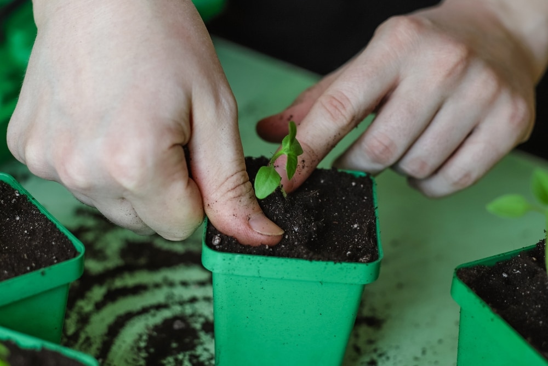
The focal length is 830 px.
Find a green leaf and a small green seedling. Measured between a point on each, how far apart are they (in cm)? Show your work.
Green leaf: pixel (509, 206), depth ≈ 33.9 cm
Small green seedling: pixel (269, 170), depth ≈ 38.6 cm
Difference across the image ≈ 10.0 cm
Depth difference = 38.6 - 33.9 = 4.7 cm
Straight-line distance = √(difference across the image² + depth difference²) = √(10.0² + 4.7²) = 11.0 cm
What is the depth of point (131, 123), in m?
0.36
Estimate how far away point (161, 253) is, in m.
0.50
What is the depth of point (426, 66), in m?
0.47
